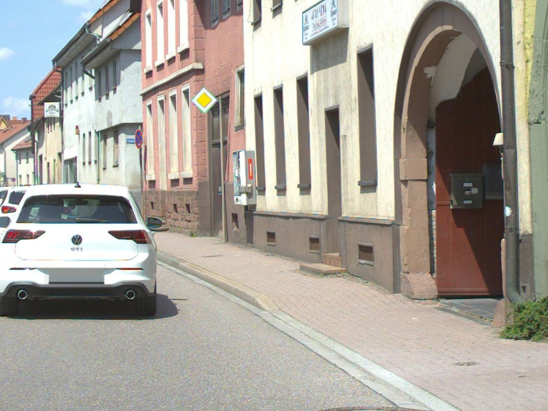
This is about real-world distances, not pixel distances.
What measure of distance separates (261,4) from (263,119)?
2.15 m

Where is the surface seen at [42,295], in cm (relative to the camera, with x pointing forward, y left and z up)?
(1560, 237, -92)

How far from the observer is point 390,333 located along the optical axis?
1466cm

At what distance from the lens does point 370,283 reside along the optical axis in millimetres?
19193

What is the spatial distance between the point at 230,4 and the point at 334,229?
46.7 ft

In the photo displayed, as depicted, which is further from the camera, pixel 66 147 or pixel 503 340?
pixel 66 147

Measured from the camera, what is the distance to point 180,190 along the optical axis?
135ft

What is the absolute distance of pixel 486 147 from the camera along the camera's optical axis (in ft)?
58.7

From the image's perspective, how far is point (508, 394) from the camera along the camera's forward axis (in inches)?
409

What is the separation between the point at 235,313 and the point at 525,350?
16.6ft

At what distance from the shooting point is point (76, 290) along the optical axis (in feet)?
51.6

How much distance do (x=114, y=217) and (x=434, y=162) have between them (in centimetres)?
412

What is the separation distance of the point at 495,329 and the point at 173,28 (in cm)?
2892

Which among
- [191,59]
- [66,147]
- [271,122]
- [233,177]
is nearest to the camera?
[271,122]

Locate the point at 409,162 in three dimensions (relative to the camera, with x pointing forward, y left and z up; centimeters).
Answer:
(1806, -160, 51)

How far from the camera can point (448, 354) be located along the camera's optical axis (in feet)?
41.4

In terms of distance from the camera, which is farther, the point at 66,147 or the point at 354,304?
the point at 66,147

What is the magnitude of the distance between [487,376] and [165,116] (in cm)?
3401

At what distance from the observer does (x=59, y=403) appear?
32.9ft

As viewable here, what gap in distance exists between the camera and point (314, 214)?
2380 cm

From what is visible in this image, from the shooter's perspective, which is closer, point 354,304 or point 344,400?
point 344,400

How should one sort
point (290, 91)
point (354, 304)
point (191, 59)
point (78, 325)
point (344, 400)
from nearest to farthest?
point (344, 400)
point (78, 325)
point (354, 304)
point (290, 91)
point (191, 59)

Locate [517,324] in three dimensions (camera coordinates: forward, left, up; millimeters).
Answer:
(14279, -2269, -1101)
